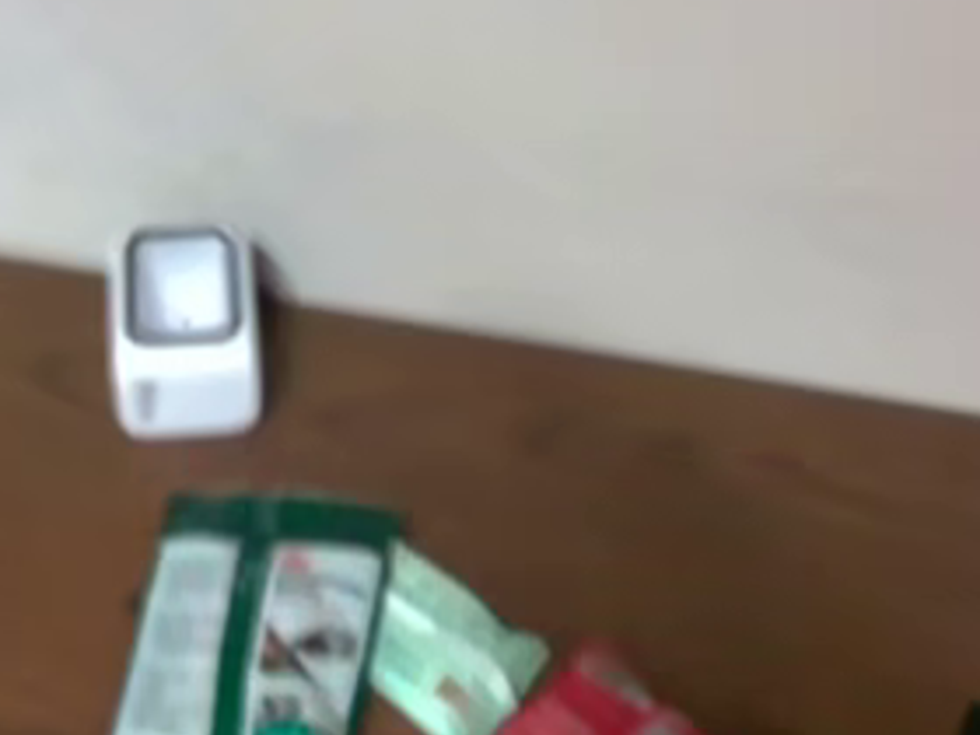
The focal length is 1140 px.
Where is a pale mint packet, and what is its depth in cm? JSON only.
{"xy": [453, 656], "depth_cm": 60.7}
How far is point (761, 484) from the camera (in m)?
0.724
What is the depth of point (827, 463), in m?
0.737
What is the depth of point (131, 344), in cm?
69.7
